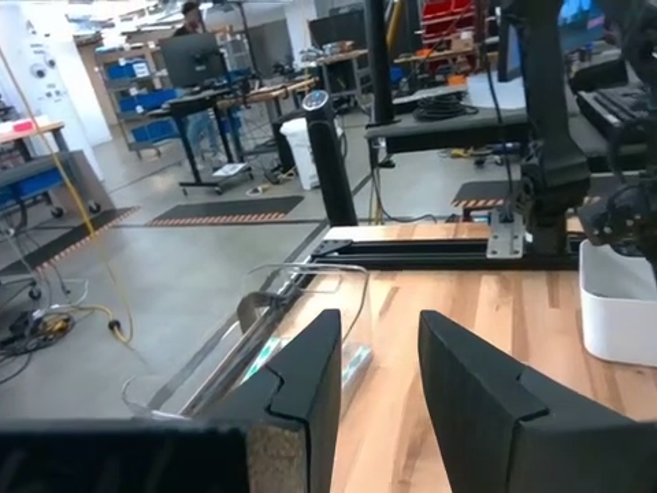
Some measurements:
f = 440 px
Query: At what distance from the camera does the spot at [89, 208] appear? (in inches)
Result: 186.3 in
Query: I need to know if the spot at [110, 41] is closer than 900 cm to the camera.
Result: Yes
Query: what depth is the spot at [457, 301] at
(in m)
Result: 0.606 m
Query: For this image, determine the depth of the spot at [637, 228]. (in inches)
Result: 15.5 in
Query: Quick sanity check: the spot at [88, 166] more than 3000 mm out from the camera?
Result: Yes
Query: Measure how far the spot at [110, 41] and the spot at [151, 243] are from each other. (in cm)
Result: 347.0 cm
